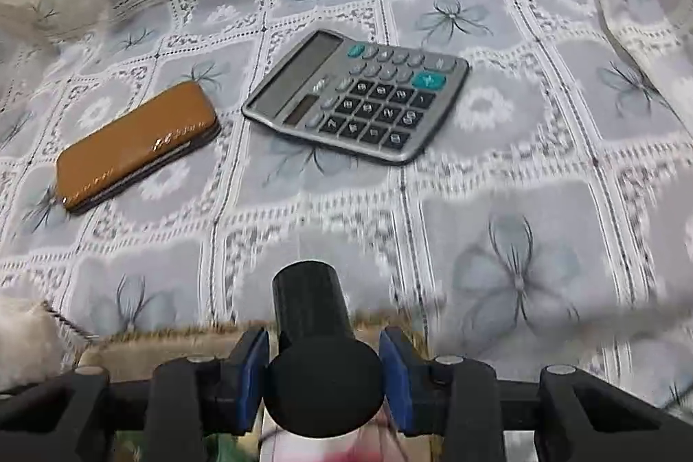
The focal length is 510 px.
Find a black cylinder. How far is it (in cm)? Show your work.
Location: (307, 294)
Opposite edges: (274, 310), (342, 297)
Apparent size = sqrt((342 - 274)^2 + (310 - 297)^2) = 69 px
Actual size ≈ 1.9 cm
Distance = focal length * actual size / apparent size = 510 * 1.9 / 69 = 14.0 cm
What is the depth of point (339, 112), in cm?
36.7
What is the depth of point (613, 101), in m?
0.299
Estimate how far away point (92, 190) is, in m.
0.391
